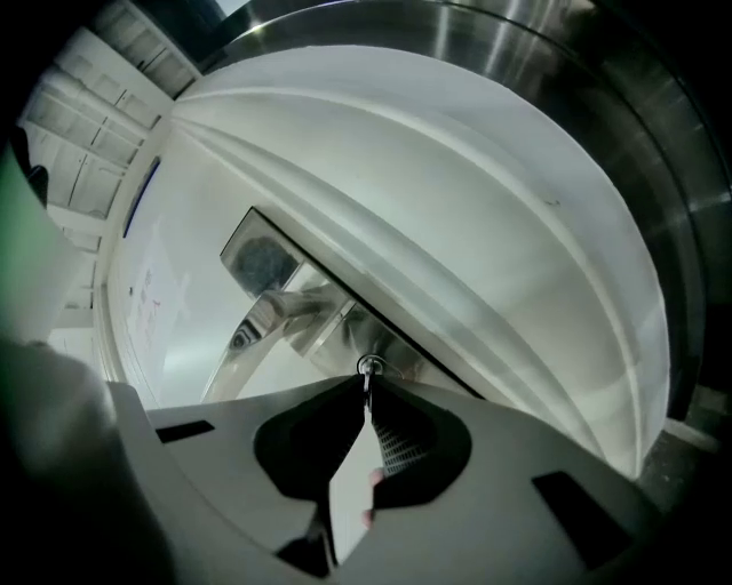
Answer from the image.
Estimate the camera's range to the steel lock plate @ (331, 330). (Unit: inches) No need to be exact. Answer: 5 inches or so.
The point at (380, 218): more than 8 inches from the lens or not? Answer: no
Which has the larger depth value, the point at (263, 270) or the point at (468, 229)? Answer: The point at (263, 270) sits farther back.
